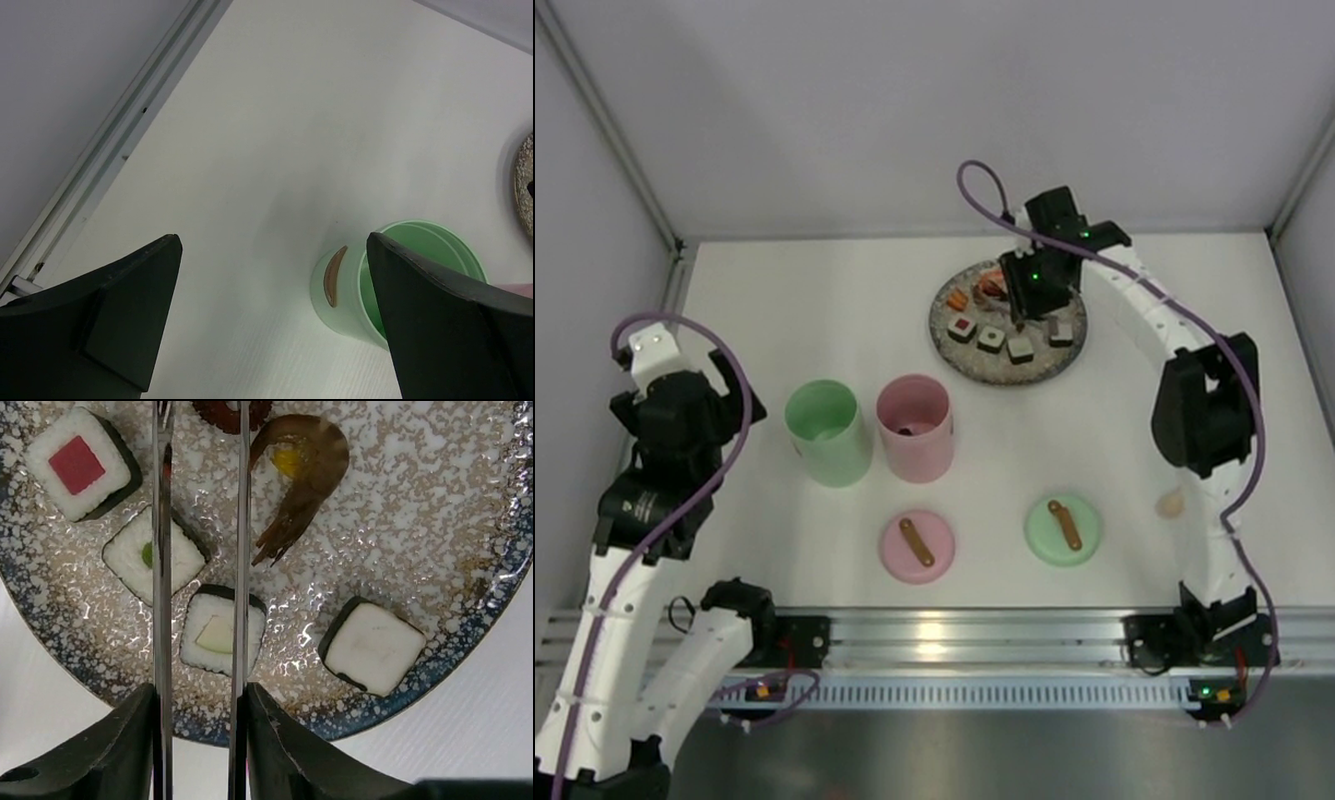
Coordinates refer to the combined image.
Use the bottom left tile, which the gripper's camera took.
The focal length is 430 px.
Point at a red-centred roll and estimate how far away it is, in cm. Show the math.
Location: (83, 463)
Opposite edges: (48, 492), (119, 438)
Span in the image = sqrt((119 - 48)^2 + (492 - 438)^2) = 89 px
Real span ≈ 4.3 cm
Distance = focal length * real span / span in the image = 430 * 4.3 / 89 = 20.8 cm
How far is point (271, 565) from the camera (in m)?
0.23
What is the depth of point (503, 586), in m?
0.21
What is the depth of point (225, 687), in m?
0.25
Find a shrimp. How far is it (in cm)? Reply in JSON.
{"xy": [304, 465], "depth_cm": 20.7}
